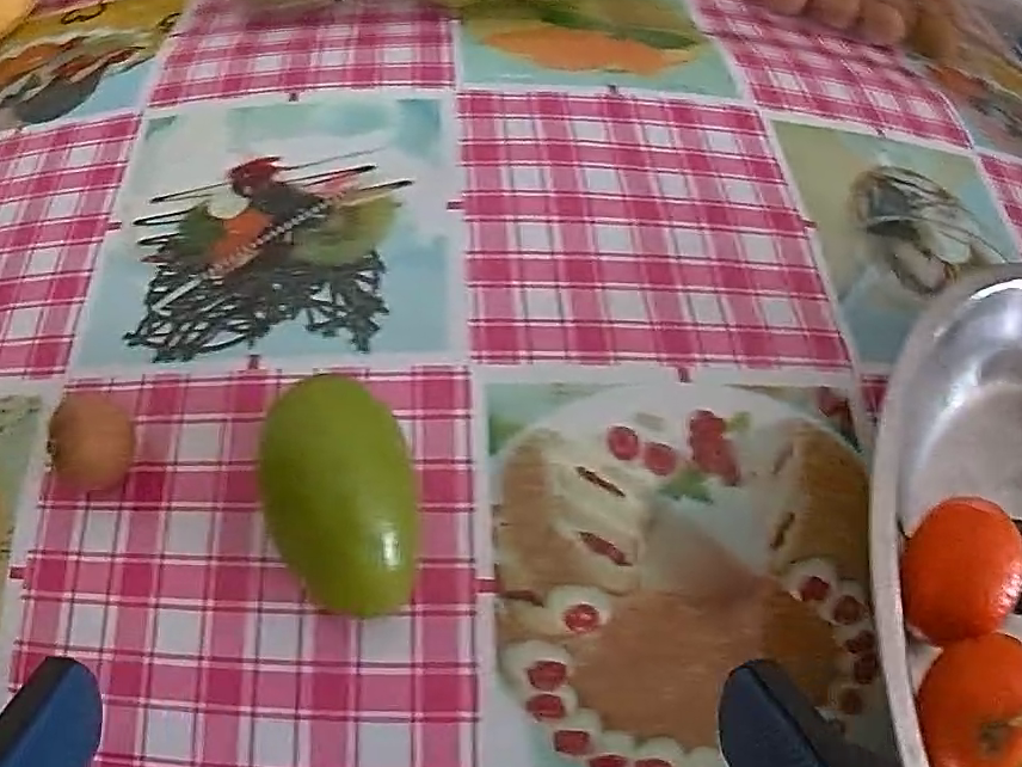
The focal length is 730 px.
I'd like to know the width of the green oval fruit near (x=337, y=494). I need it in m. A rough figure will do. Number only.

0.03

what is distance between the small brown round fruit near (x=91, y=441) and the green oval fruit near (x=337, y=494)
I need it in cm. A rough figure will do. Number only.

7

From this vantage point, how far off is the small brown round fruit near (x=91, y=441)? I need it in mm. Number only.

170

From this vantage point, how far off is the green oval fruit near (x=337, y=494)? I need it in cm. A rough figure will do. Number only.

15

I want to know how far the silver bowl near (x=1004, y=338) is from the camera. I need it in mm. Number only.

180

